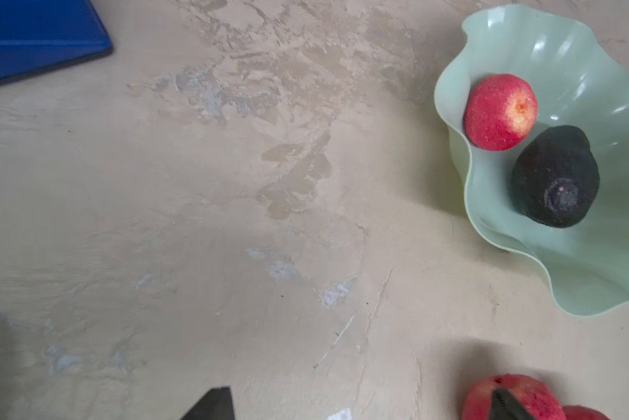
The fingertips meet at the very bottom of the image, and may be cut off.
The pale green fruit bowl at pixel <612, 261> closer than 0.1 meters to the fingertips? Yes or no? no
What move do the gripper fingers need, in their own frame, to reach the red fruit at pixel <504, 108>? right 0.110 meters, up 0.040 meters, forward 0.194 meters
